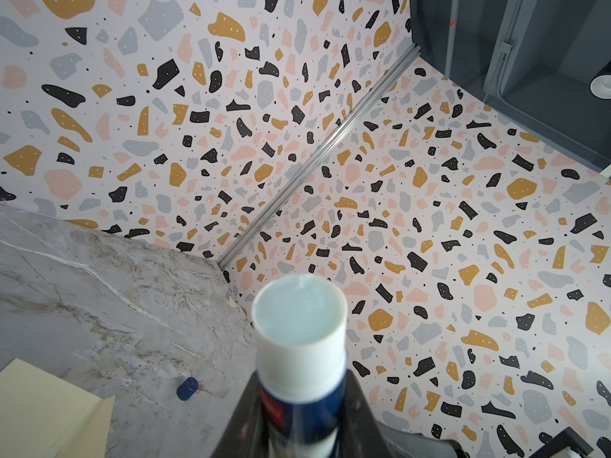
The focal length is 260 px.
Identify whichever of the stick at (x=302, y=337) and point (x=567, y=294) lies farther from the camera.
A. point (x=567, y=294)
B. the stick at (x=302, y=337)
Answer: A
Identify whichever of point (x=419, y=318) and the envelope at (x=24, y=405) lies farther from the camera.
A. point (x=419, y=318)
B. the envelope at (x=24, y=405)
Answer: A
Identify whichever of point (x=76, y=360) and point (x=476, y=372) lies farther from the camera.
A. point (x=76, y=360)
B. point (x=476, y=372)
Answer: B
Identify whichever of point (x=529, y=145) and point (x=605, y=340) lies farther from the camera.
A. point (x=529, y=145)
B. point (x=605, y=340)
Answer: A
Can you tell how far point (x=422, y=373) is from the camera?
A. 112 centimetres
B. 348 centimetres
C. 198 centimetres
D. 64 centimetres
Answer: D
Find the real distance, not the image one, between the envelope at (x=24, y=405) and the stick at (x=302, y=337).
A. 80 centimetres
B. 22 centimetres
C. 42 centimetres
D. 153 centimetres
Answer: C
